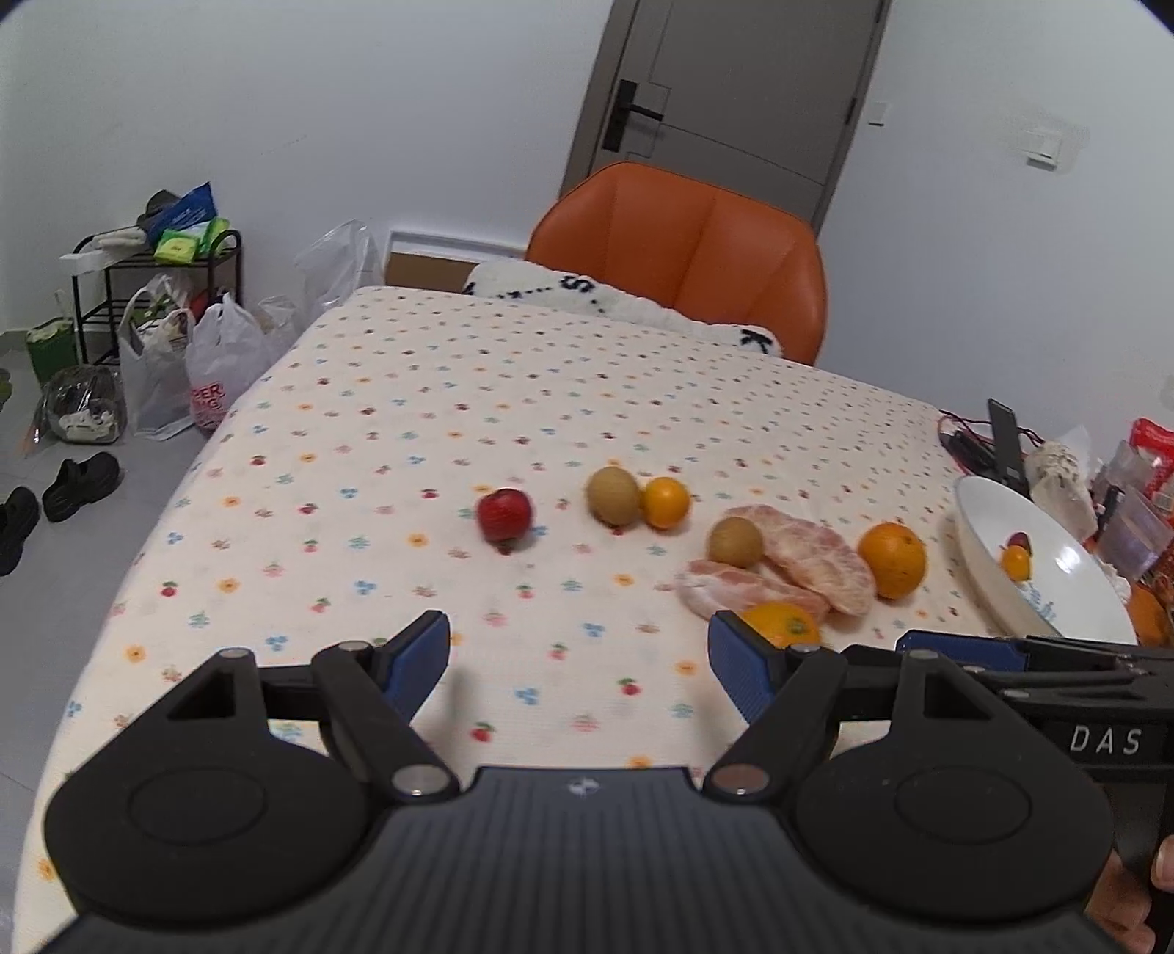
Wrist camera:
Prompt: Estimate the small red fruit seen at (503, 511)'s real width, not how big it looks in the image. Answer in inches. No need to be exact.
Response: About 1 inch.

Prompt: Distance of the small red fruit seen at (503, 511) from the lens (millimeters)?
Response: About 221 millimeters.

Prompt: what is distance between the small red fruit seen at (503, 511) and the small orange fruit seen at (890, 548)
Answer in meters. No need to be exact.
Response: About 0.20 meters.

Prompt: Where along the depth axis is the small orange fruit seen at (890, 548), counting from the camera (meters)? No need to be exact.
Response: About 0.25 meters.

